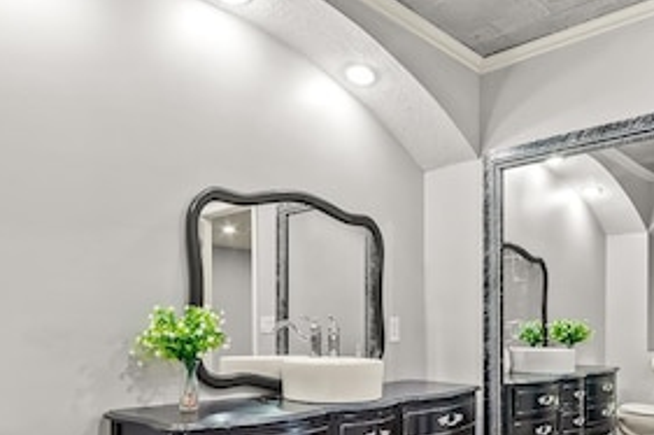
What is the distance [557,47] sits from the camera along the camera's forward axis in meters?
3.19

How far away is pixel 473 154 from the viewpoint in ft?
11.2

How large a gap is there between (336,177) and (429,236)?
0.78 metres

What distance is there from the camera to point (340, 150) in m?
3.13

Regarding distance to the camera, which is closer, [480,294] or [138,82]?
[138,82]

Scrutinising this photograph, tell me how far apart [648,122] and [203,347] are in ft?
7.06

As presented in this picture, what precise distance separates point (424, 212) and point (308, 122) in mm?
987

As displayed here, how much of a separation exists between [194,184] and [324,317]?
0.89 m

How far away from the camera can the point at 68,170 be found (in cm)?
218

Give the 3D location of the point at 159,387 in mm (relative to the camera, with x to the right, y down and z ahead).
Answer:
(-626, 653, 2302)

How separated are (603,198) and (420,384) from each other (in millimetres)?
1281

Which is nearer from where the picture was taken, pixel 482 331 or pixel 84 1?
pixel 84 1

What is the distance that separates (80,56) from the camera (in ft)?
7.50

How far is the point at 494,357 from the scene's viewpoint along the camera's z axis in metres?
3.17

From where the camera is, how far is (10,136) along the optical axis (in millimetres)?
2085

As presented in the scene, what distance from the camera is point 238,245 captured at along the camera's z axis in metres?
2.60

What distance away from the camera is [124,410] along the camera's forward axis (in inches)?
84.5

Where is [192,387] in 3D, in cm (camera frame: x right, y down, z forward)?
(-47, 61, 215)

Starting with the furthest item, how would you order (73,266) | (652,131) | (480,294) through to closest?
(480,294) → (652,131) → (73,266)

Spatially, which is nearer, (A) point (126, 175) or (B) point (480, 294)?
(A) point (126, 175)

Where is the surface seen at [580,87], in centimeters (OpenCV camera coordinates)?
(125, -61, 307)

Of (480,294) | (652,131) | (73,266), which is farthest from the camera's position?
(480,294)

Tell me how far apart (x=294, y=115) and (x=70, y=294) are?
1295 mm
